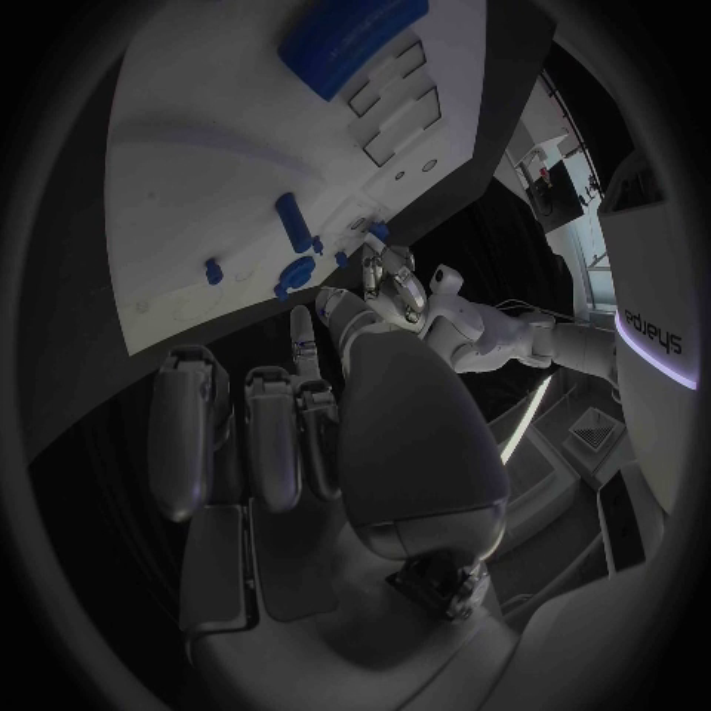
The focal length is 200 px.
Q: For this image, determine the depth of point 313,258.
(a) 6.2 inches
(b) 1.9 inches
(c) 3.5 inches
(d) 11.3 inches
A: d
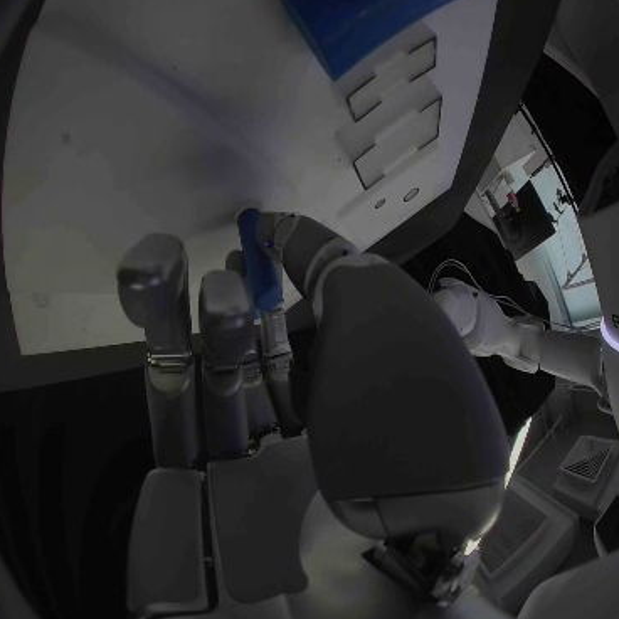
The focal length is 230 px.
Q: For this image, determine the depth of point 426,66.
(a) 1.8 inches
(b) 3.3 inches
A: b
